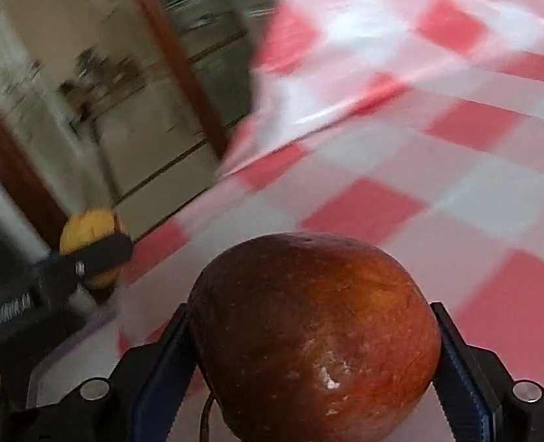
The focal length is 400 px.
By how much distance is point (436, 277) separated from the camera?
0.570 feet

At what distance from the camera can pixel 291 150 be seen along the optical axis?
314 mm

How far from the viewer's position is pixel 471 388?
74 mm

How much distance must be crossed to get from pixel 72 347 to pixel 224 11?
4.652 ft

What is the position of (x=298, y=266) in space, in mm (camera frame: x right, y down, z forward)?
(6, 10, 89)

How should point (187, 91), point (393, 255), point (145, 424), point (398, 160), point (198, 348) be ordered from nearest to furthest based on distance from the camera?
point (145, 424) → point (198, 348) → point (393, 255) → point (398, 160) → point (187, 91)

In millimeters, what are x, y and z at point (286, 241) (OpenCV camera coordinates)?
(4, 5, 100)

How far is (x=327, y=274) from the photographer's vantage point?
0.09 meters

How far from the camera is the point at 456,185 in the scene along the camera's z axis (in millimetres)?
212

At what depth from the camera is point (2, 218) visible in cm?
128.9

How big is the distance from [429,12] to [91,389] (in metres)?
0.37

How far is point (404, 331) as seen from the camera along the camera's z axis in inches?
3.22

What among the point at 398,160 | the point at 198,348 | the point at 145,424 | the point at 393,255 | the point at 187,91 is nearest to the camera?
the point at 145,424

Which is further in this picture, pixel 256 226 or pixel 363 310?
pixel 256 226

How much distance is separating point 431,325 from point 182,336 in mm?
63

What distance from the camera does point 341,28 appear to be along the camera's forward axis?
1.002 ft

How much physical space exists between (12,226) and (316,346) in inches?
63.02

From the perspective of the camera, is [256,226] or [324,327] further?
[256,226]

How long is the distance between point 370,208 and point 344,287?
0.15 meters

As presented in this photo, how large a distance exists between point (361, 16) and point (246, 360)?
310mm

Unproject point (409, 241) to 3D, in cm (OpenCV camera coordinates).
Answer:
(7.0, 1.1, 19.8)

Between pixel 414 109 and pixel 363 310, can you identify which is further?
pixel 414 109

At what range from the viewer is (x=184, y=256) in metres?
0.27
